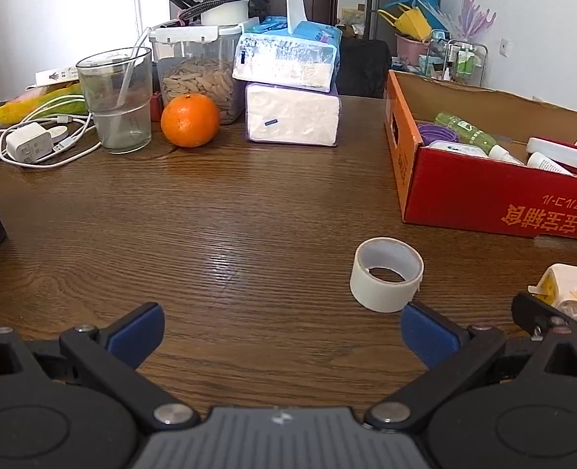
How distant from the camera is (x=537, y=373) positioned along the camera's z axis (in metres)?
0.07

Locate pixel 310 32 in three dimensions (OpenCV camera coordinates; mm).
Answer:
(23, -207, 344)

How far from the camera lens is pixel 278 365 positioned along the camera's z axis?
19.8 cm

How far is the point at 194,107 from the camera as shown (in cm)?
36.5

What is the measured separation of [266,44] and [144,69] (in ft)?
0.44

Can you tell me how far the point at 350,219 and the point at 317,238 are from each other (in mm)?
38

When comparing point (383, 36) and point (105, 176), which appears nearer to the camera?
point (105, 176)

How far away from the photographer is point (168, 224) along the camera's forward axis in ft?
0.95

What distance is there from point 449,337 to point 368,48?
64.96 inches

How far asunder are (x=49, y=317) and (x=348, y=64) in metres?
1.61

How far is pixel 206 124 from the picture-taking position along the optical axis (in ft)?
1.22

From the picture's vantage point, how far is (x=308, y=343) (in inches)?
8.28

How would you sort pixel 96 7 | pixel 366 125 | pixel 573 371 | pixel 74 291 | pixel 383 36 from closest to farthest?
pixel 573 371 < pixel 74 291 < pixel 366 125 < pixel 96 7 < pixel 383 36

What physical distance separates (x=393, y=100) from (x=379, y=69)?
1260mm

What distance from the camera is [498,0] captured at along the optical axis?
1.46 m

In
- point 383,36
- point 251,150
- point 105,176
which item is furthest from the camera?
point 383,36

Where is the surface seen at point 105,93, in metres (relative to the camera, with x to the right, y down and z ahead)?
(-0.190, -0.144, 0.333)

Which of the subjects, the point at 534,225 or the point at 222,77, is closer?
the point at 534,225

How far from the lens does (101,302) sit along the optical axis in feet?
0.73

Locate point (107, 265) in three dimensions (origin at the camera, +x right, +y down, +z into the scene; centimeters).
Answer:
(-13.3, 2.4, 25.1)

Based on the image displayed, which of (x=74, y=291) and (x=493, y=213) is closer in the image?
(x=74, y=291)

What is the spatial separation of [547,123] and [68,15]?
3081 mm

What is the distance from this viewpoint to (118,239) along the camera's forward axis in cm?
27.3
